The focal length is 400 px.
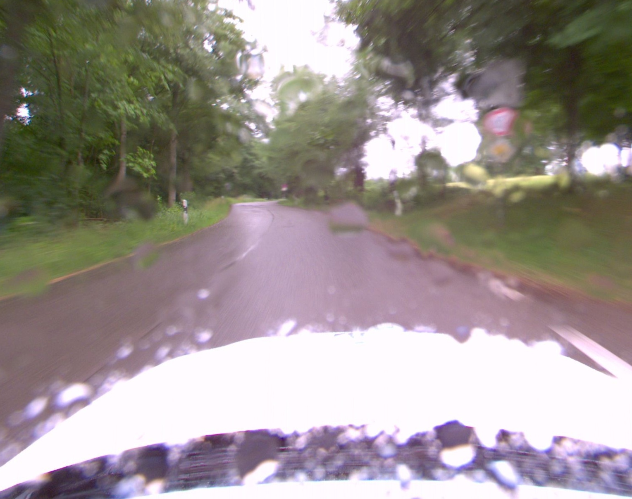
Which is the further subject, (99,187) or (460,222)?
(99,187)

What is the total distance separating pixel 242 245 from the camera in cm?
1028

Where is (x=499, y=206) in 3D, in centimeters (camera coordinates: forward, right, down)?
(915, 440, -99)

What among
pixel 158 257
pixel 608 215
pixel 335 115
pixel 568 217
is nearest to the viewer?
pixel 608 215

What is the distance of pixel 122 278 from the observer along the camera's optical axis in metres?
7.08

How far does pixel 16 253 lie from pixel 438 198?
43.5 ft

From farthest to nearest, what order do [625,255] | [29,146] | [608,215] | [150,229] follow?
[29,146] → [150,229] → [608,215] → [625,255]

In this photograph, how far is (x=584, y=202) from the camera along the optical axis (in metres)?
7.65

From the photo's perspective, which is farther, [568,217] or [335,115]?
[335,115]

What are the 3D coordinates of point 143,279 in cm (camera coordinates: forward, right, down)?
(699, -273, 42)

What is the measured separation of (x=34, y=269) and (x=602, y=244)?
9.33 meters

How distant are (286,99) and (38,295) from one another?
119 feet

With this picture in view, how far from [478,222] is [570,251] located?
2877 mm

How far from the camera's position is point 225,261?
323 inches

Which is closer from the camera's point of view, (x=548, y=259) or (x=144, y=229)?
(x=548, y=259)

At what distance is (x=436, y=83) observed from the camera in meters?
9.14

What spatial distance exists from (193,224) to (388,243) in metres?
8.10

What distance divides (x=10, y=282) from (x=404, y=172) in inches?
688

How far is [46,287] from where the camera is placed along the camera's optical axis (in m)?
7.28

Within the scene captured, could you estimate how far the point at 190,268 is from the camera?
774cm

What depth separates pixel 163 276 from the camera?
7.16 meters

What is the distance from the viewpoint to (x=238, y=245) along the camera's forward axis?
406 inches

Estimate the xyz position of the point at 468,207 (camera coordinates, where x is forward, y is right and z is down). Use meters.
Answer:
(10.94, 4.33, -1.16)
